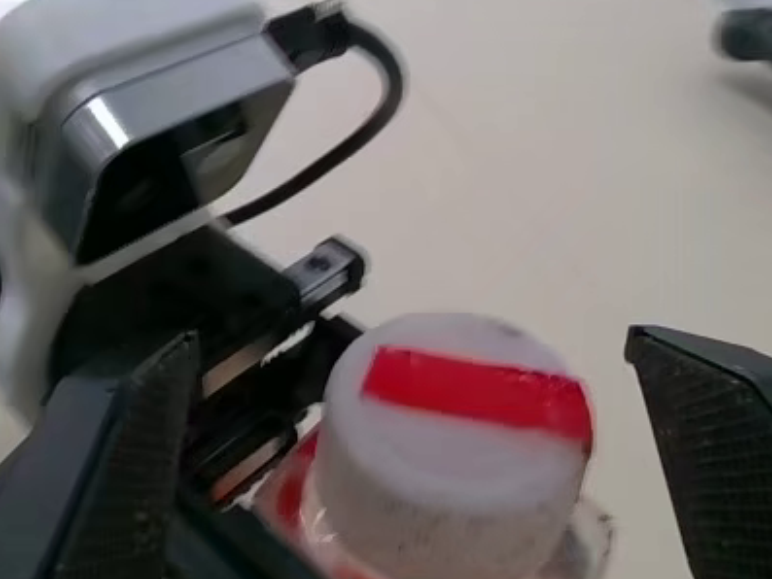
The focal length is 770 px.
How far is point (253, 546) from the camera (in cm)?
12.6
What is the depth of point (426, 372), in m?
0.112
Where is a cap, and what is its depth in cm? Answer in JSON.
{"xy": [454, 442], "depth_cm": 10.5}
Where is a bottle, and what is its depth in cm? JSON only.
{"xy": [432, 486], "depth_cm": 10.0}
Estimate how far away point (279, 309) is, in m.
0.165
